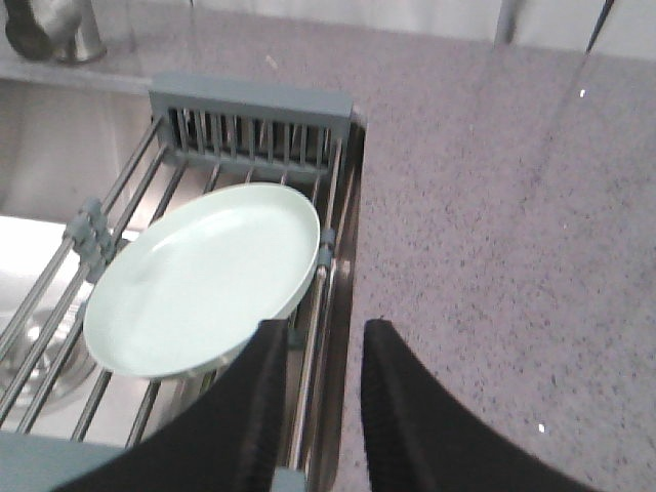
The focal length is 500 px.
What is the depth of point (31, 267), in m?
0.583
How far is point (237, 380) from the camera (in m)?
0.087
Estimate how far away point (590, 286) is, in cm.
34.5
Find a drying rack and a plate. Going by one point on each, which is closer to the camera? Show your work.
Drying rack: at (249, 130), depth: about 47.7 cm
Plate: at (227, 263), depth: about 39.5 cm
Comparison: 39.5 < 47.7
Closer: plate
